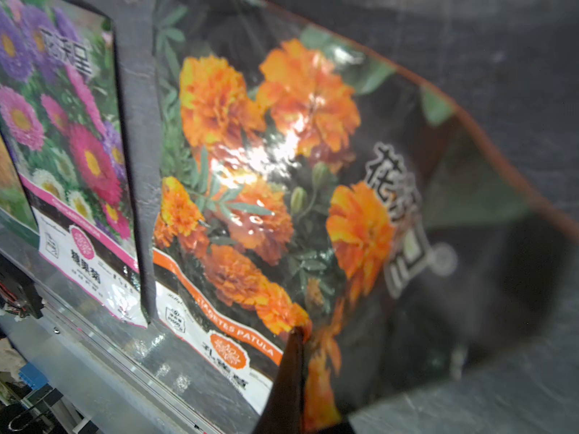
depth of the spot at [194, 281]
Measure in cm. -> 11.3
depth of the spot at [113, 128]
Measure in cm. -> 10.1
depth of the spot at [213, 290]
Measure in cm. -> 10.9
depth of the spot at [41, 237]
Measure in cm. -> 19.9
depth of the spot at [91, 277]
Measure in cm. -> 18.7
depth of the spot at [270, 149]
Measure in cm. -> 6.8
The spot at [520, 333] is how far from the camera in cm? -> 6.2
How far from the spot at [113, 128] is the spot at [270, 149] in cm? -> 7.6
